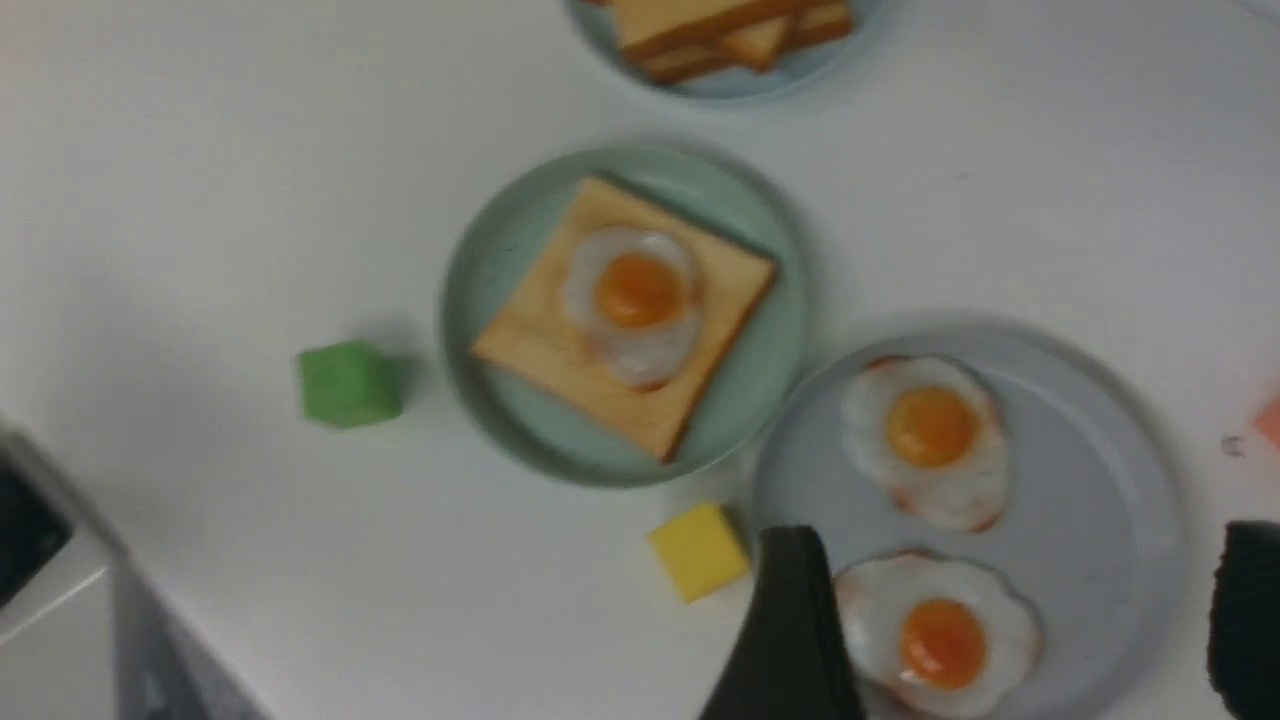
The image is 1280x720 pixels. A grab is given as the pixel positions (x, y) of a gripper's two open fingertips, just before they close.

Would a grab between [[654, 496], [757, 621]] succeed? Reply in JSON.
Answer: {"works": true}

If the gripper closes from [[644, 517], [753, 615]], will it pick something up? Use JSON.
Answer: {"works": true}

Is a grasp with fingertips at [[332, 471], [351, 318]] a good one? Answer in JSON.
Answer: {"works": true}

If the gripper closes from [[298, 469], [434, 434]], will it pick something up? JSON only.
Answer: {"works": false, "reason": "slips"}

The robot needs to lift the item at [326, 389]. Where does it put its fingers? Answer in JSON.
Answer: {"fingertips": [[354, 335], [363, 451]]}

